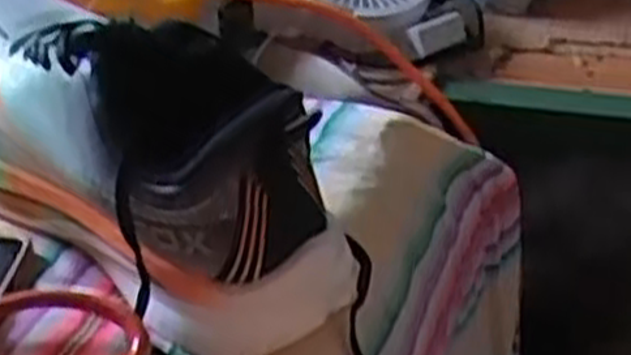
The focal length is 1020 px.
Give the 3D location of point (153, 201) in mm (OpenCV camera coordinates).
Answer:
(-69, 10, 436)

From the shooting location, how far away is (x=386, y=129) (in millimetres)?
637

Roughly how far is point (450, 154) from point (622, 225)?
51.1 centimetres

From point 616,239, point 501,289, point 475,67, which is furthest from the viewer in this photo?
point 616,239

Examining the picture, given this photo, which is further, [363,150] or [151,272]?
[363,150]

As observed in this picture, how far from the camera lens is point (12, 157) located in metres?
0.51

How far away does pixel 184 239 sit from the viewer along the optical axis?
44.0 cm

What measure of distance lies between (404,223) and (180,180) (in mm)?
209

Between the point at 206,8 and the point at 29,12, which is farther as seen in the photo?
the point at 206,8

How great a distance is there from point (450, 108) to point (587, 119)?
0.341 ft

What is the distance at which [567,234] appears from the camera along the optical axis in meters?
1.13

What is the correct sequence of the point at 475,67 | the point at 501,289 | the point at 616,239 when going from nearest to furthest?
the point at 501,289, the point at 475,67, the point at 616,239

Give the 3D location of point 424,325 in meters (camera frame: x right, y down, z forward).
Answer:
(0.063, 0.085, 0.590)

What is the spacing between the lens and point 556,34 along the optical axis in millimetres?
881

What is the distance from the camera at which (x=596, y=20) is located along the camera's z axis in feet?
2.93

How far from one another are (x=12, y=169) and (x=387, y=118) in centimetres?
24.2

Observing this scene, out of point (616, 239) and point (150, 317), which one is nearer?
point (150, 317)

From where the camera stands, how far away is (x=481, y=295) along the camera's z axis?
2.292 ft

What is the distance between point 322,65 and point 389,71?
2.84 inches

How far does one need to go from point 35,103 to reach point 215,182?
0.366 feet

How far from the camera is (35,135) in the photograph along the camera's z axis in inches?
19.27

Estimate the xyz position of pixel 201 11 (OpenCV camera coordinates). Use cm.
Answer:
(-8.7, -12.7, 78.5)

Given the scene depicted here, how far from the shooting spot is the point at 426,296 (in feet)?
1.98
